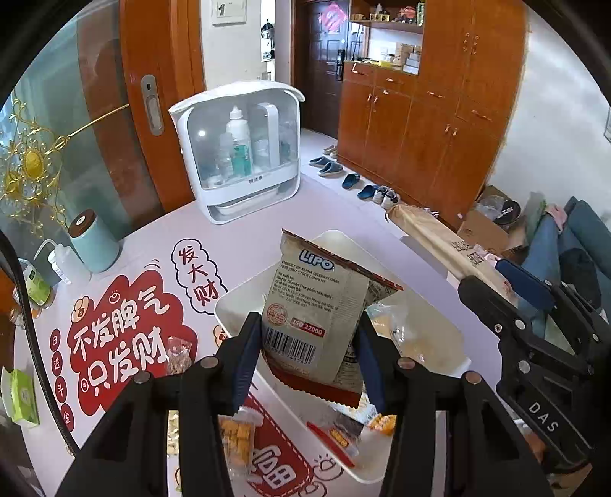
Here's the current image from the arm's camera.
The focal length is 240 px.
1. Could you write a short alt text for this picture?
A black gripper holds a snack packet above a white tray on a table covered with red Chinese lettering.
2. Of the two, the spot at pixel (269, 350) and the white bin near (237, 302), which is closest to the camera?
spot at pixel (269, 350)
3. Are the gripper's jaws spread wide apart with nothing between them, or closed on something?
The gripper is closed on a snack packet.
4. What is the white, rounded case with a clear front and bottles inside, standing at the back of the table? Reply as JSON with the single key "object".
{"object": "countertop storage cabinet for bottles"}
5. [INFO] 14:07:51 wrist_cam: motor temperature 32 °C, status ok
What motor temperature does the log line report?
The log line reports a motor temperature of 32 °C.
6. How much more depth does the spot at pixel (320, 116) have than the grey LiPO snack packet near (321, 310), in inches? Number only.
99.3
